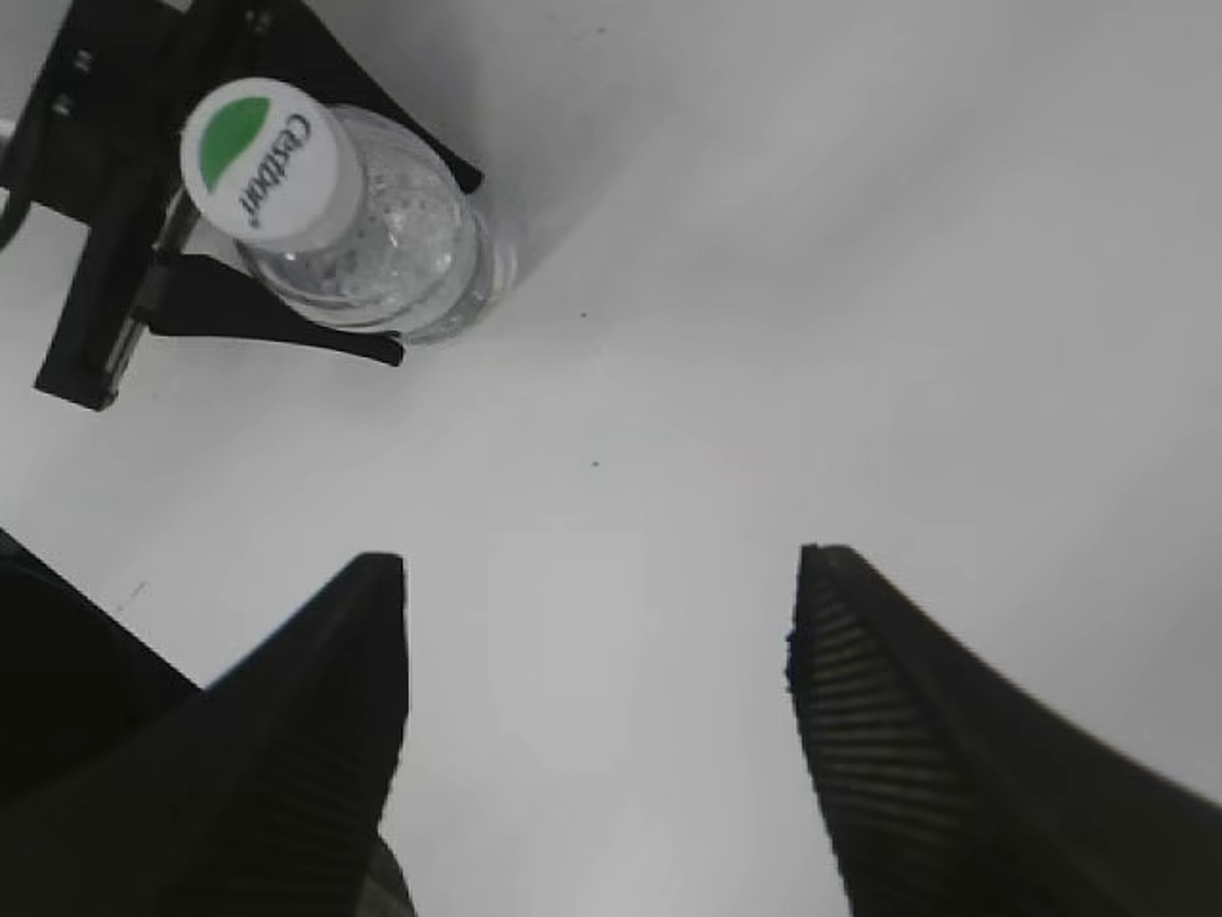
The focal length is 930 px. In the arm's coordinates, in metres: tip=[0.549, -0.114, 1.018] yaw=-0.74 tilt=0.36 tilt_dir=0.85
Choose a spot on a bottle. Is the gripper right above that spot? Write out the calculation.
Bottle: at (346, 214)
Spot straight below the gripper: (600, 447)
Gap right in the image ≈ -0.052 m
Gap up in the image ≈ 0.065 m
Image right, in the arm's axes = (cos(yaw), sin(yaw)) = (cos(-0.74), sin(-0.74)) = (0.738, -0.674)
Image up, in the arm's axes = (-sin(yaw), cos(yaw)) = (0.674, 0.738)
Move = gap right × image right + gap up × image up = -0.052 × (0.738, -0.674) + 0.065 × (0.674, 0.738) = (0.005, 0.083) m
Target = tip + move = (0.549, -0.114) + (0.005, 0.083) = (0.554, -0.031) m
Length of the move = √(0.005² + 0.083²) = 0.083 m
Lined up (within 0.02 m)? 0.083 ≥ 0.02, so no
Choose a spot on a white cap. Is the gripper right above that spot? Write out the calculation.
White cap: at (273, 172)
Spot straight below the gripper: (600, 447)
Gap right in the image ≈ -0.063 m
Gap up in the image ≈ 0.070 m
Image right, in the arm's axes = (cos(yaw), sin(yaw)) = (cos(-0.74), sin(-0.74)) = (0.738, -0.674)
Image up, in the arm's axes = (-sin(yaw), cos(yaw)) = (0.674, 0.738)
Move = gap right × image right + gap up × image up = -0.063 × (0.738, -0.674) + 0.070 × (0.674, 0.738) = (0.001, 0.094) m
Target = tip + move = (0.549, -0.114) + (0.001, 0.094) = (0.550, -0.020) m
Length of the move = √(0.001² + 0.094²) = 0.094 m
Lined up (within 0.02 m)? 0.094 ≥ 0.02, so no
